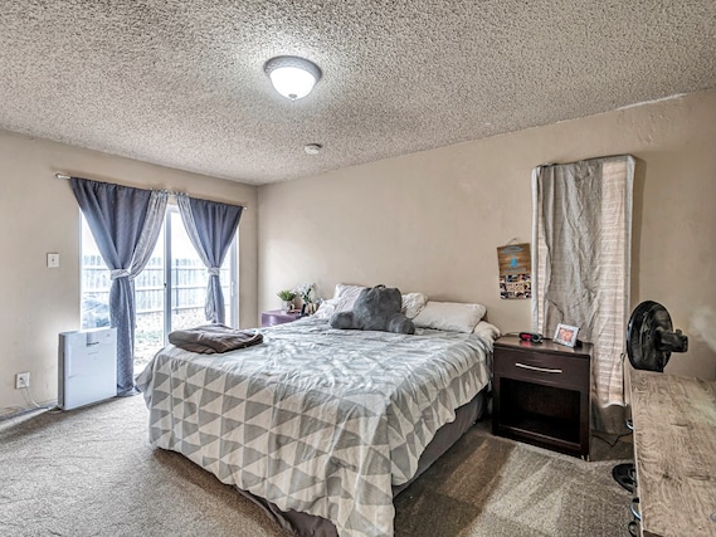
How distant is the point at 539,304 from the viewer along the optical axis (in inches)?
113

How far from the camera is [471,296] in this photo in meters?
3.30

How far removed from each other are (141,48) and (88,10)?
29 cm

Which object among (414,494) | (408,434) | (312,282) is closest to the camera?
(408,434)

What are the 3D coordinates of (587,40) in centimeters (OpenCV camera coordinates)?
(114, -114, 181)

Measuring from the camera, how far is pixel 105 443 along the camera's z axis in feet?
8.23

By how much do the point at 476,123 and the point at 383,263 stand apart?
5.37 feet

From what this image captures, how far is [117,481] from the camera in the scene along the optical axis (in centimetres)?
207

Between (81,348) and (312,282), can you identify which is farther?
(312,282)

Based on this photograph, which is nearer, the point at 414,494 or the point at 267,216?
the point at 414,494

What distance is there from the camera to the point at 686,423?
3.98ft

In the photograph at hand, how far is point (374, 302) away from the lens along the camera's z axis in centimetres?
322

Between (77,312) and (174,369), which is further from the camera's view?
(77,312)

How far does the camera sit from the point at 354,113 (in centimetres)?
268

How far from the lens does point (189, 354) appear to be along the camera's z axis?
2318mm

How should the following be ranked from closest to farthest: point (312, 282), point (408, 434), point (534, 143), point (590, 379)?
1. point (408, 434)
2. point (590, 379)
3. point (534, 143)
4. point (312, 282)

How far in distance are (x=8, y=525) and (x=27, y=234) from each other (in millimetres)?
2375

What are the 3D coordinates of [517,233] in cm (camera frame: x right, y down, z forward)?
(134, -30, 304)

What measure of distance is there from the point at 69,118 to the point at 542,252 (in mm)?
3801

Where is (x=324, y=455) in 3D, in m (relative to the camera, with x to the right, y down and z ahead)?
(-0.15, 0.81, 1.55)

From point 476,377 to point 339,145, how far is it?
7.63 feet

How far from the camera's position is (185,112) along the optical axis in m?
2.63

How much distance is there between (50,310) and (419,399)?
340 centimetres
